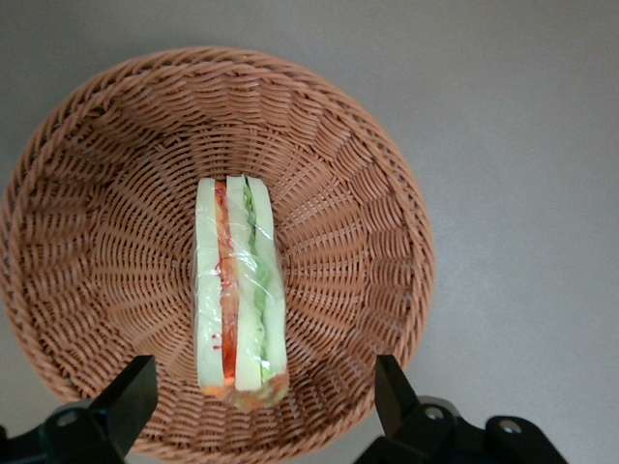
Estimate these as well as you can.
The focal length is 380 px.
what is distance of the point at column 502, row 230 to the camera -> 30.1 cm.
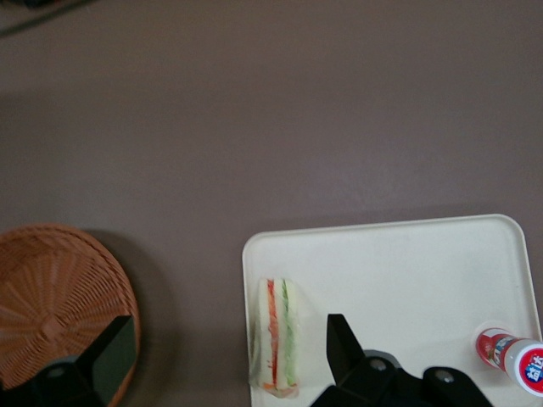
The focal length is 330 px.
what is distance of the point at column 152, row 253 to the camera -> 48.7 cm.
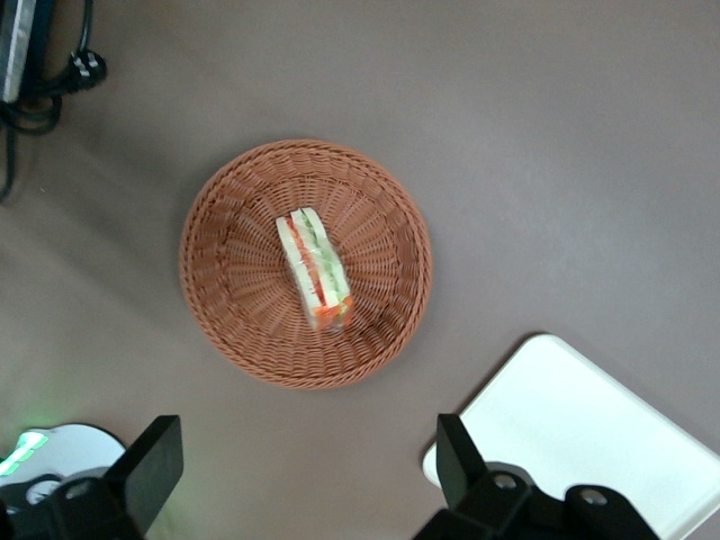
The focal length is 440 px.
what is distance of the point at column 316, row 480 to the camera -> 63.0 cm.
